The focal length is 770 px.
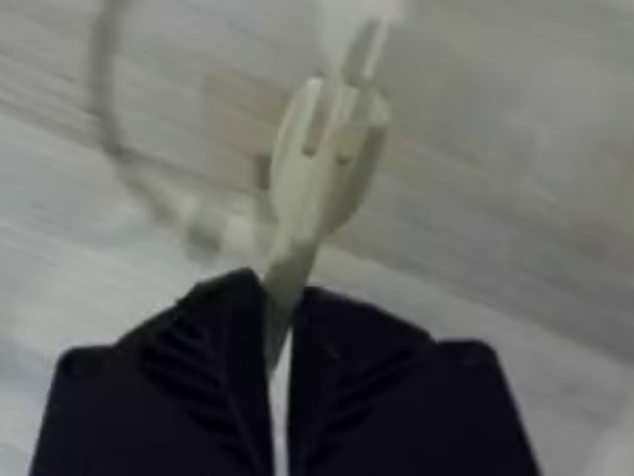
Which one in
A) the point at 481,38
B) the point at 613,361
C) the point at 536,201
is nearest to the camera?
the point at 481,38

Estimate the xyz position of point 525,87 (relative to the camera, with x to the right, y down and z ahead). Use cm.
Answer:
(7.0, -5.1, 26.4)

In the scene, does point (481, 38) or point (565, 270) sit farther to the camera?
point (565, 270)

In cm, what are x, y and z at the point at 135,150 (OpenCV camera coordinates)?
(-6.6, -3.2, 27.7)

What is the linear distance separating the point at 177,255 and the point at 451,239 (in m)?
0.10

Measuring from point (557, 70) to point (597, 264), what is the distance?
0.247ft

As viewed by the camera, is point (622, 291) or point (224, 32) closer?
point (224, 32)

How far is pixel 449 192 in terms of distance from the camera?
280mm

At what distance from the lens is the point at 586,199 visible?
0.919ft

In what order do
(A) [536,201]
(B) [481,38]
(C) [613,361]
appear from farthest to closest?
(C) [613,361] → (A) [536,201] → (B) [481,38]

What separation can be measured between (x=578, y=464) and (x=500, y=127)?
15.2 centimetres

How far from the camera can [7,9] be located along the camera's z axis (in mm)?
257

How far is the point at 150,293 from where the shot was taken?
0.30 meters

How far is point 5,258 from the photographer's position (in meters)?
0.30

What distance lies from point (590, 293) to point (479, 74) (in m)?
0.10

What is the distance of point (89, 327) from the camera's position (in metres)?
0.31

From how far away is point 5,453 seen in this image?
337mm

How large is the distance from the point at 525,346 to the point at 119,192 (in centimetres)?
16.7

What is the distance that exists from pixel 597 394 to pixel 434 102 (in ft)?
0.46

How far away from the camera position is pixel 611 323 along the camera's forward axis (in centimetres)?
30.1

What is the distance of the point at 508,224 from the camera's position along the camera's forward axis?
0.935ft

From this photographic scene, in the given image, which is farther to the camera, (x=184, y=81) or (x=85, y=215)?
(x=85, y=215)

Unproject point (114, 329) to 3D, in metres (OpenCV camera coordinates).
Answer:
(-0.082, 0.037, 0.309)
